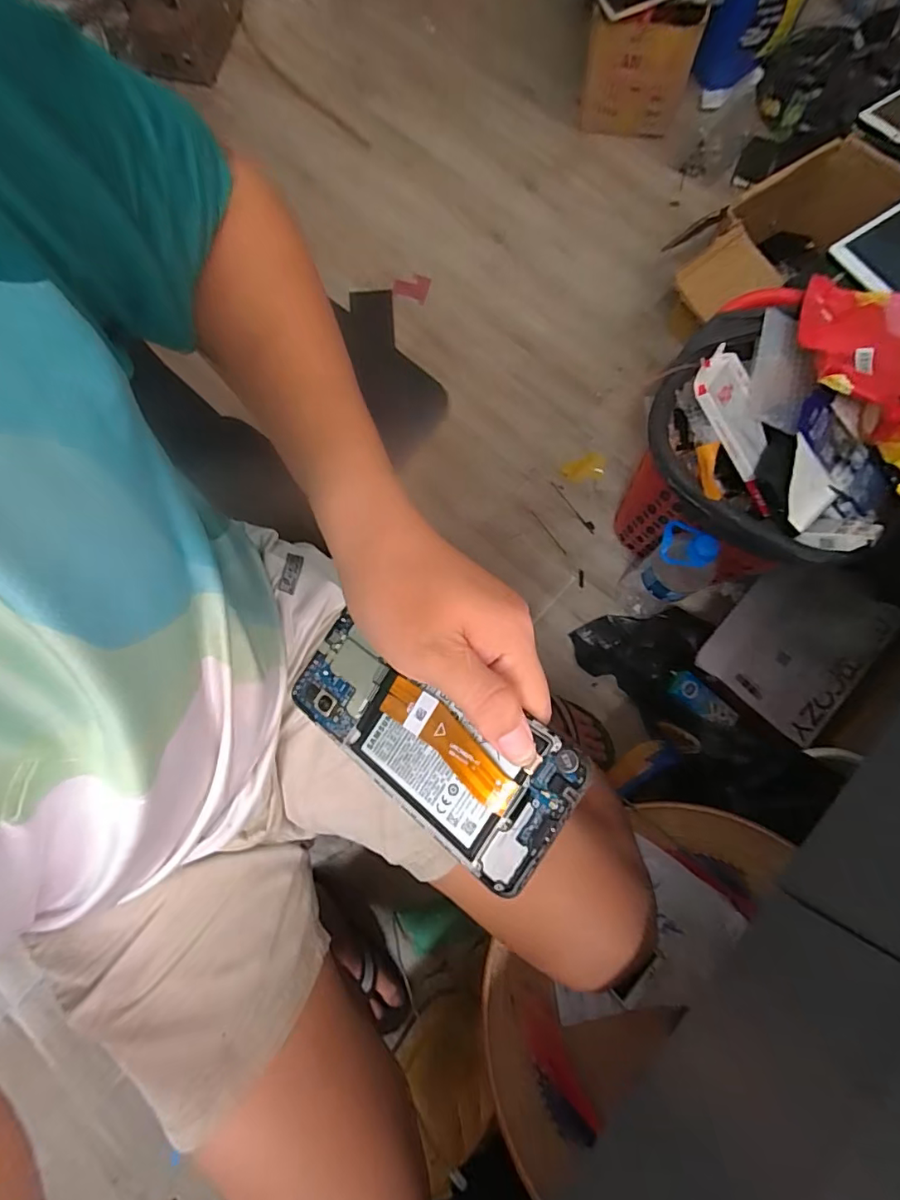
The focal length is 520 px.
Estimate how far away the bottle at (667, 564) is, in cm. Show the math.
Edges: (706, 533), (637, 616)
Real span across the line of sight ≈ 17.1 cm
Span in the image = √((706 - 637)² + (616 - 533)²) = 108 px
Distance = focal length · real span / span in the image = 520 · 17.1 / 108 = 82.3 cm
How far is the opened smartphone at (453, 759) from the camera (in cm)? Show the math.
Edges: (302, 670), (557, 835)
Real span across the line of sight ≈ 15.3 cm
Span in the image = √((557 - 302)² + (835 - 670)²) = 304 px
Distance = focal length · real span / span in the image = 520 · 15.3 / 304 = 26.2 cm
